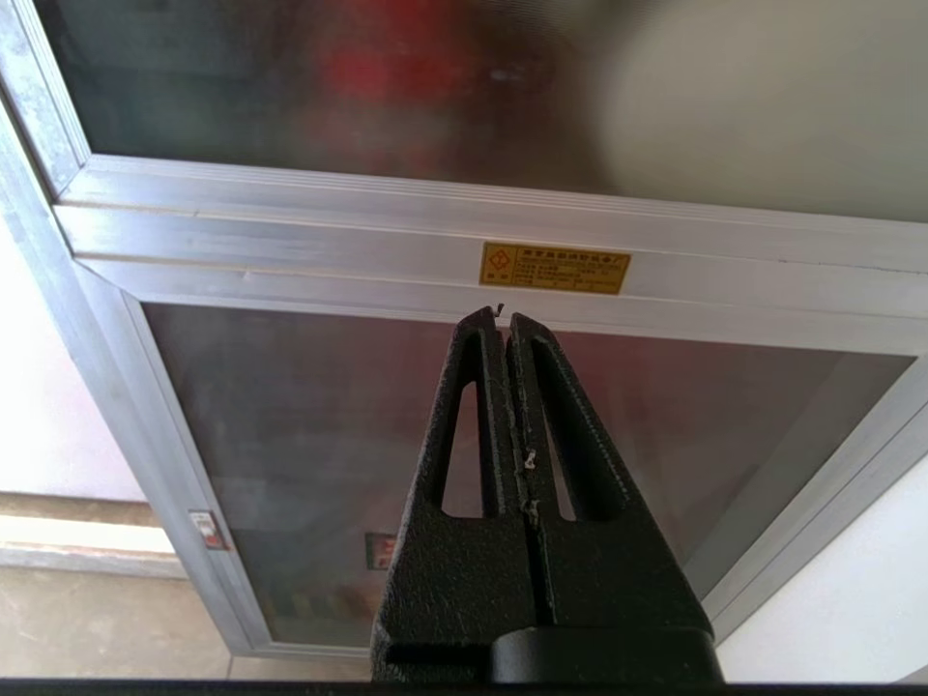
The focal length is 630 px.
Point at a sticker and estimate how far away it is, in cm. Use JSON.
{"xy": [518, 267], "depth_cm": 39.9}
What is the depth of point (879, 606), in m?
0.556
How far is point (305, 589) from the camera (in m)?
0.753
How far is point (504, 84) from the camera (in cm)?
32.4
